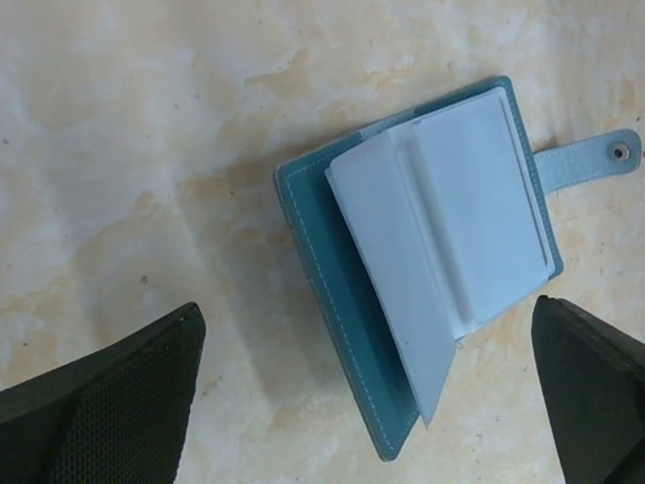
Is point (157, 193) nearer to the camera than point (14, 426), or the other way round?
point (14, 426)

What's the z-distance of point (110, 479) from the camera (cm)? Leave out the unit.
9.6

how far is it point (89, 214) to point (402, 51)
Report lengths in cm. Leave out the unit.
14.0

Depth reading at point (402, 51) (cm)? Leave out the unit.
23.7

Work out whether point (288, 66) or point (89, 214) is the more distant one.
point (288, 66)

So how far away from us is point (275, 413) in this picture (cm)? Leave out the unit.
21.3

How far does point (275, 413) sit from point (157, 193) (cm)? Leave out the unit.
9.2

